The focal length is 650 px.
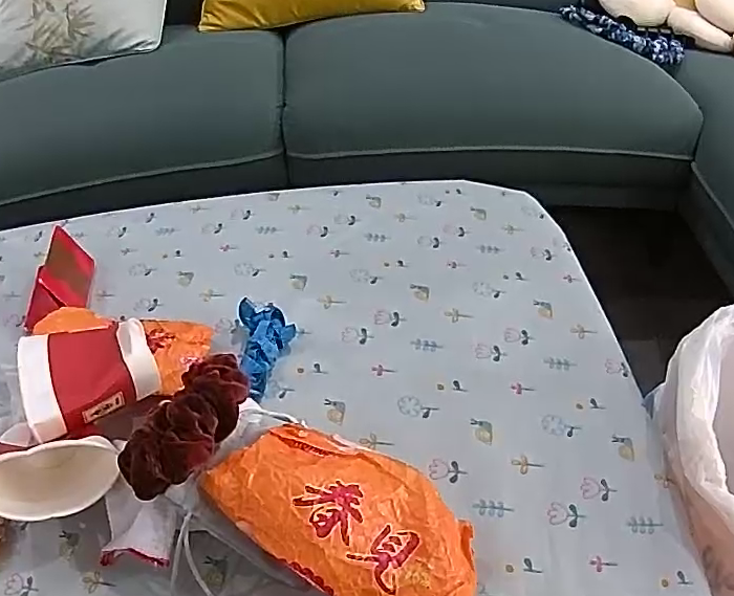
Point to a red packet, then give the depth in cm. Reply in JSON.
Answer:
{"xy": [59, 274], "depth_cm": 49.2}

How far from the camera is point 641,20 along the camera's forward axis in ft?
4.064

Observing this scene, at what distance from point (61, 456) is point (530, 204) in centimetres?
47.6

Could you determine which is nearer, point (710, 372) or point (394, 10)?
point (710, 372)

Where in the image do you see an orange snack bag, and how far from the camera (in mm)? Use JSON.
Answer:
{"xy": [354, 529], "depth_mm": 306}

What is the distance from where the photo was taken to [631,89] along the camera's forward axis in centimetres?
99.6

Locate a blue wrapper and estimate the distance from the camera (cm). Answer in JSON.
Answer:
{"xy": [263, 331], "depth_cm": 45.8}

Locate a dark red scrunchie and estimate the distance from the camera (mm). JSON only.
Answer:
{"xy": [187, 424], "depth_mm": 316}

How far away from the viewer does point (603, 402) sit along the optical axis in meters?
0.428

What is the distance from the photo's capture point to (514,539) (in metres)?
0.349

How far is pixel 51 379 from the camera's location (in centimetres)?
35.8

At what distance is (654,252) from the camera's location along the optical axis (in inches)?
50.99

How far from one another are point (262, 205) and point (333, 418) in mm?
269

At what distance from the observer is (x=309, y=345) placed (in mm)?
471

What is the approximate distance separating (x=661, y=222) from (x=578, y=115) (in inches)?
17.48

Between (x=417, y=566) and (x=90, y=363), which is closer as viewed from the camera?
(x=417, y=566)

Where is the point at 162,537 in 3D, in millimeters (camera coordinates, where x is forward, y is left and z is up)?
(315, 109, -126)

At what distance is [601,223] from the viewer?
135.3 cm

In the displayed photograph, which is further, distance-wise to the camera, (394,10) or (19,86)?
(394,10)

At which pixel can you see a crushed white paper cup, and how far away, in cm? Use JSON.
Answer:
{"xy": [39, 479], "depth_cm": 31.1}

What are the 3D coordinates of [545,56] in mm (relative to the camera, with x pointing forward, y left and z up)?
(1040, -314, 429)

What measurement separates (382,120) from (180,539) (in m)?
0.770
